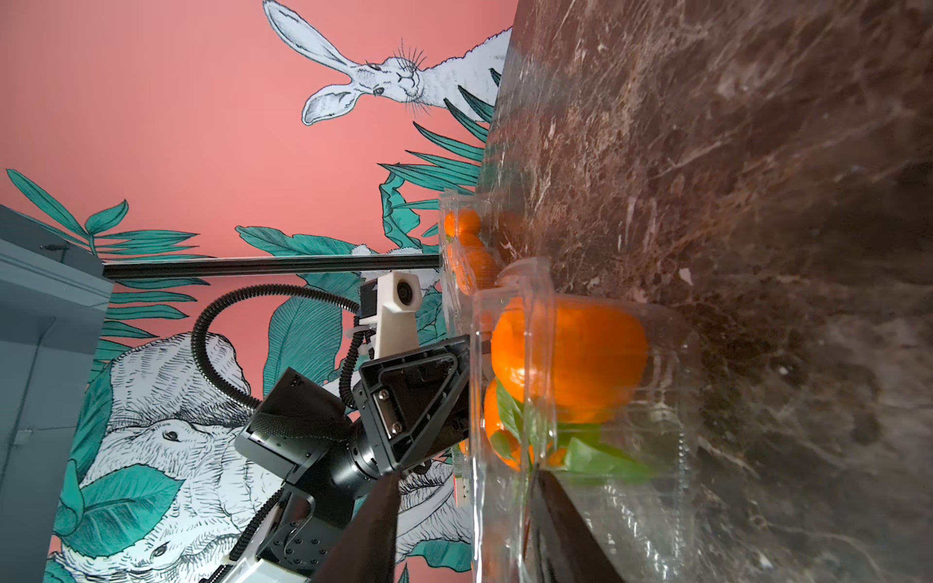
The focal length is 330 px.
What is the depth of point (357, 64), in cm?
43.1
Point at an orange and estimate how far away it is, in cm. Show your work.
Location: (461, 221)
Edge pixels: (444, 224), (480, 221)
Size in pixels = sqrt((480 - 444)^2 + (224 - 221)^2) = 36 px
Real size ≈ 6.0 cm
Distance = focal length * real size / size in pixels = 330 * 6.0 / 36 = 55.0 cm
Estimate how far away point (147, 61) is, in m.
0.41
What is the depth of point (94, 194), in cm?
63.6
